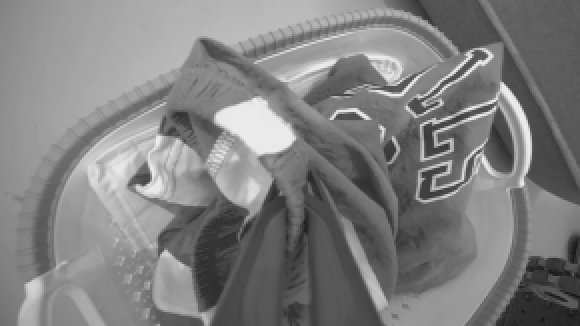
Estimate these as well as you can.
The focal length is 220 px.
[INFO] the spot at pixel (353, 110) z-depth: 14.3 centimeters
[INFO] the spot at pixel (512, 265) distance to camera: 15.8 centimeters
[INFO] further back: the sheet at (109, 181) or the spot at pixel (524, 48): the spot at pixel (524, 48)
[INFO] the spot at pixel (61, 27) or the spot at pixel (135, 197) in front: the spot at pixel (135, 197)
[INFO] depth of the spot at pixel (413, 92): 13.3 centimeters
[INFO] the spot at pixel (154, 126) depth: 11.9 centimeters
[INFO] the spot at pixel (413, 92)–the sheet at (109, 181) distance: 18.0 centimeters
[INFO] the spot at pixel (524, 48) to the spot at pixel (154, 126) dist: 37.3 centimeters
